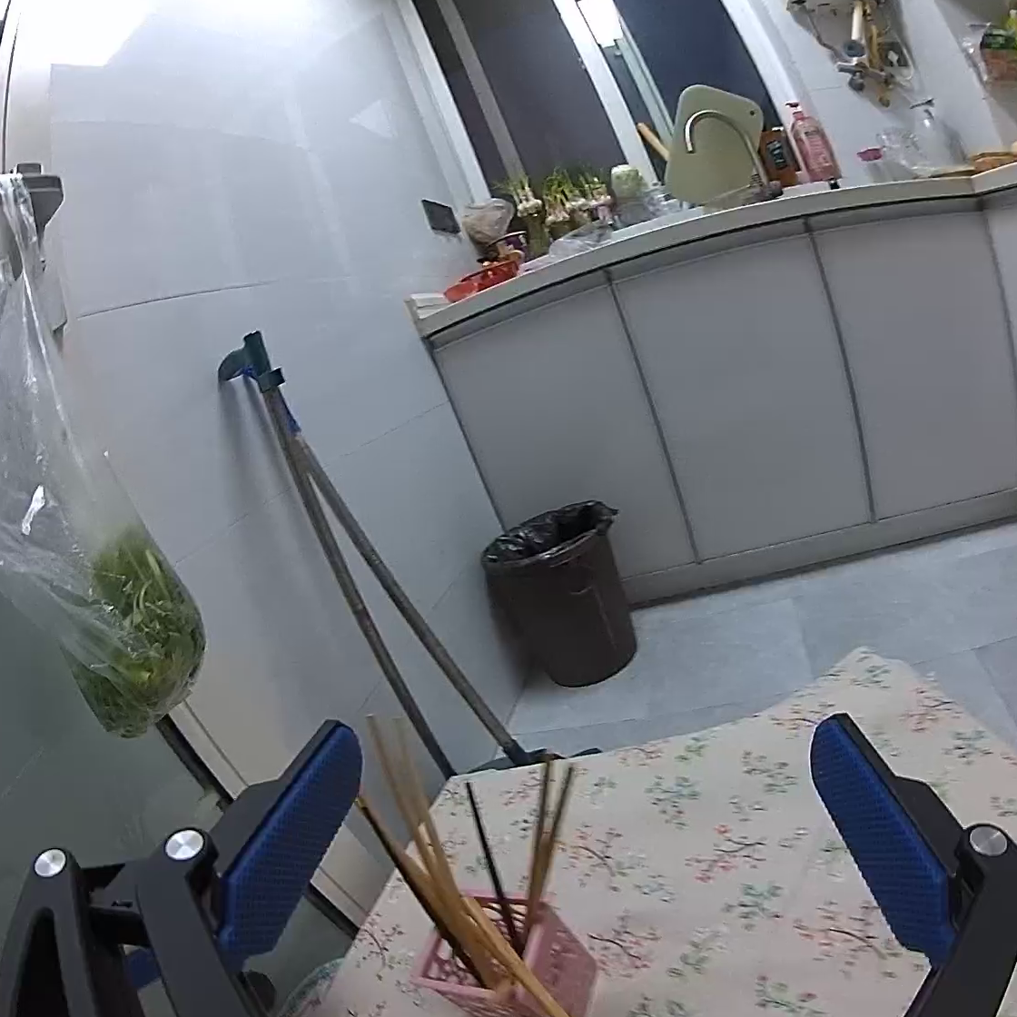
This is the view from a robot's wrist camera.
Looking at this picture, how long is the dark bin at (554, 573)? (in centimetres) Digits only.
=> 35.9
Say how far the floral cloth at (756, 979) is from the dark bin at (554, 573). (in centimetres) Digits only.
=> 77.5
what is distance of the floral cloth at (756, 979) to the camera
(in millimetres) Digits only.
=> 278
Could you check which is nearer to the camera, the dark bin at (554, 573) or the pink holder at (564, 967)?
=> pink holder
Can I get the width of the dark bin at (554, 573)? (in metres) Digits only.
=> 0.231
